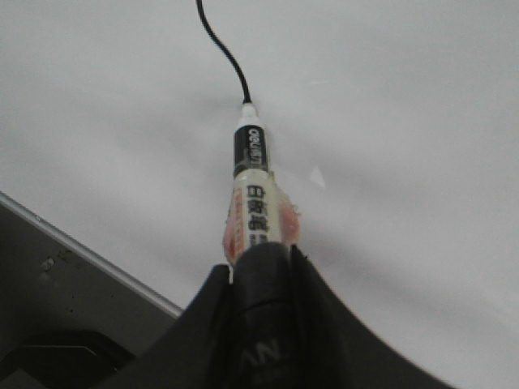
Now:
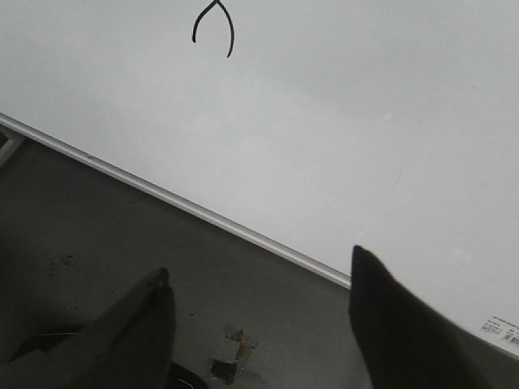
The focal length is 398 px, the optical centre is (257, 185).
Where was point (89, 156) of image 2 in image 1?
[37, 217]
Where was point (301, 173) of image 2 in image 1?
hidden
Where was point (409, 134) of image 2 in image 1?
out of view
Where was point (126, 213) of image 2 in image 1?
hidden
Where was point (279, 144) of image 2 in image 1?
hidden
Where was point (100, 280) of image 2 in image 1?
[96, 281]
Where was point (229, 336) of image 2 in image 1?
hidden
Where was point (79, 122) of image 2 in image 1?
[18, 175]
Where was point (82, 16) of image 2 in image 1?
out of view
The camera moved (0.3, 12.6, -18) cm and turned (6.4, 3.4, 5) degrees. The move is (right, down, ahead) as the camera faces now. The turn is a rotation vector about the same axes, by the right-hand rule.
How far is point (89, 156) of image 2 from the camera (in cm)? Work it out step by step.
In image 1: (37, 217)
Lens distortion: small
Without the rotation = (37, 217) rotated by (-6.4, -3.4, -5) degrees = (6, 286)
Shift in y = 286 - 156 = 130 px
Pixels from centre = 286 - 185 = 101 px
Depth = (focal length × move down - pixels from centre × move ahead) / shift = (398 × 12.6 - 101 × (-18)) / 130 = (5014.8 - (-1818)) / 130 = 6832.8 / 130 = 52.6 cm
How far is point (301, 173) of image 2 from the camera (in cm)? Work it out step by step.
In image 1: hidden, so can't triangulate
Estimated depth ≈ 43.0 cm
